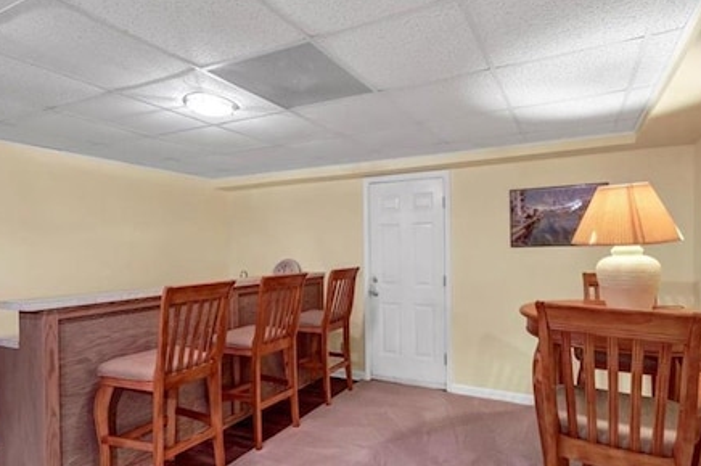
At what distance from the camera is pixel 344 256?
4.31 m

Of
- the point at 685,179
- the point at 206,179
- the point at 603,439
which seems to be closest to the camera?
the point at 603,439

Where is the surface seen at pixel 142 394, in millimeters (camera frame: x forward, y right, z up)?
(2527, -1193, -945)

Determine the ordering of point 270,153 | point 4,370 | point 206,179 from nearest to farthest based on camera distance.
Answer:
1. point 4,370
2. point 270,153
3. point 206,179

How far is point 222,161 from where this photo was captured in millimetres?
3986

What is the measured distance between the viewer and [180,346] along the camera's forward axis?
2152mm

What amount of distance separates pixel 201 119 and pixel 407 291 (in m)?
2.33

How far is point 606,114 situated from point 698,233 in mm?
1149

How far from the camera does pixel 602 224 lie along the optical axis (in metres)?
1.66

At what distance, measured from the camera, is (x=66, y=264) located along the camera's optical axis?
3629mm

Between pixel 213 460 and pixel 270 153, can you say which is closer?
pixel 213 460

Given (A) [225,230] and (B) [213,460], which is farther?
(A) [225,230]

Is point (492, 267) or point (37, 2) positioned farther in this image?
point (492, 267)

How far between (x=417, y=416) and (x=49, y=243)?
320cm

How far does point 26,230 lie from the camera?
3.40m

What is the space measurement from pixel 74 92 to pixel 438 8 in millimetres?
1953

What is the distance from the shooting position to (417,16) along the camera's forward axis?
1516 mm

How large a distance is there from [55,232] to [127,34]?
250 cm

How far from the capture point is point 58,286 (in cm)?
357

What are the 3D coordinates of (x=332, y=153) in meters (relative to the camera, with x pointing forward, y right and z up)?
(3.66, -0.14, 0.69)

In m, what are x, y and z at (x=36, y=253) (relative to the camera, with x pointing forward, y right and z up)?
(3.45, -2.39, -0.16)

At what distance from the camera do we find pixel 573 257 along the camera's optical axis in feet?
10.4

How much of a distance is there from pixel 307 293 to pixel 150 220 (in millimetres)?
1727
